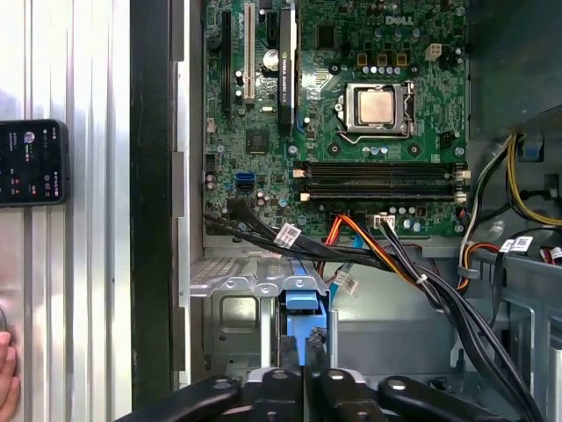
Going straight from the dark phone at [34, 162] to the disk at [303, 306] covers 29 cm.
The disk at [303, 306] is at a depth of 18 cm.
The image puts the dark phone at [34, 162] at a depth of 32 cm.
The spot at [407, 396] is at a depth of 10 cm.
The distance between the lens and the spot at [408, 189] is 32 cm.
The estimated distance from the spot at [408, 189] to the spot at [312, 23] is 18 cm.
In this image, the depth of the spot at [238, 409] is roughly 10 cm.
